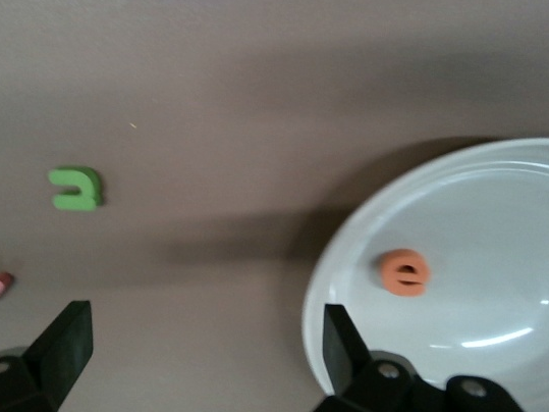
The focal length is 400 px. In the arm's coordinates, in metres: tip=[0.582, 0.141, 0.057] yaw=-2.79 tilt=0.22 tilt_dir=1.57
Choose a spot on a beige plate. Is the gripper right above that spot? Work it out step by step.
Beige plate: at (336, 249)
Where the gripper would land: (224, 239)
Gap right in the image ≈ 0.058 m
Gap up in the image ≈ 0.008 m, after correcting for the viewing angle (in raw pixels, the point is below the landing spot)
Image right, in the arm's axes = (cos(yaw), sin(yaw)) = (cos(-2.79), sin(-2.79)) = (-0.939, -0.344)
Image up, in the arm's axes = (-sin(yaw), cos(yaw)) = (0.344, -0.939)
Move = gap right × image right + gap up × image up = 0.058 × (-0.939, -0.344) + 0.008 × (0.344, -0.939) = (-0.052, -0.027) m
Goal = tip + move = (0.582, 0.141) + (-0.052, -0.027) = (0.530, 0.114) m
Distance to move = √((-0.052)² + (-0.027)²) = 0.059 m
Lined up (within 0.02 m)? 0.059 ≥ 0.02, so no
